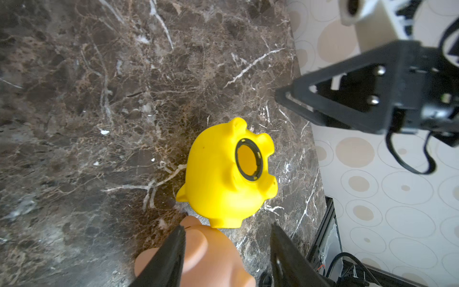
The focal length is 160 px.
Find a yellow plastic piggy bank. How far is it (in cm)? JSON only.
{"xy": [227, 188], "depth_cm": 15.7}
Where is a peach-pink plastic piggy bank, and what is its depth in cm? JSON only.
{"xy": [212, 262], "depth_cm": 14.6}
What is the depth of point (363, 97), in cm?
13.9
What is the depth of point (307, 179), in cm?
49.8
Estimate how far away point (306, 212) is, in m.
0.48
